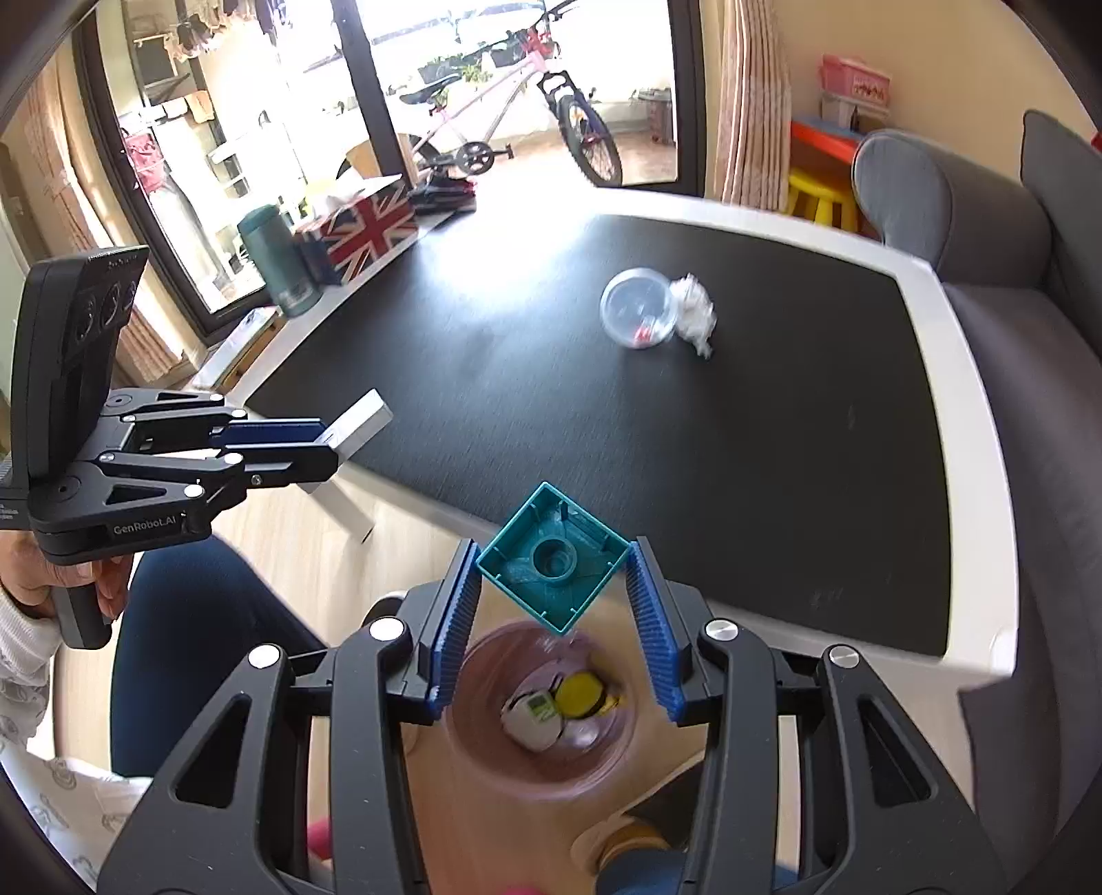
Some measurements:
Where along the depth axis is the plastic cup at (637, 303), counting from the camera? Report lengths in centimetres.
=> 30.7 centimetres
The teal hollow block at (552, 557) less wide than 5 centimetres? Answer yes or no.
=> yes
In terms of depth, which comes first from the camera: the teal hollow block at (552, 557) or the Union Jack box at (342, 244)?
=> the teal hollow block
